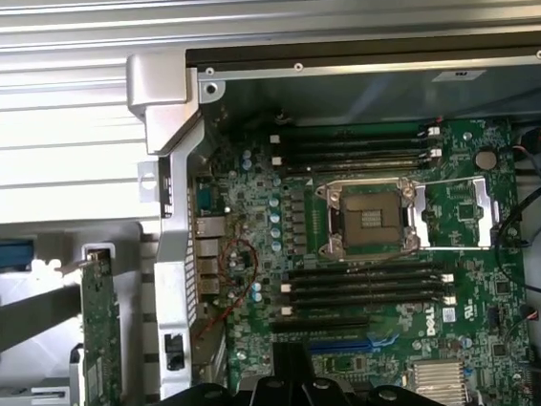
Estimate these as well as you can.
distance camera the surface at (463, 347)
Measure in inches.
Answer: Roughly 14.1 inches.
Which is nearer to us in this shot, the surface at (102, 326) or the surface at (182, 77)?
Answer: The surface at (182, 77), by the look of it.
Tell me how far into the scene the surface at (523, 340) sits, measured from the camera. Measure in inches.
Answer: Depth: 14.2 inches.
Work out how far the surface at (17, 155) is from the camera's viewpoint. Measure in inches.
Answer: Around 14.8 inches.
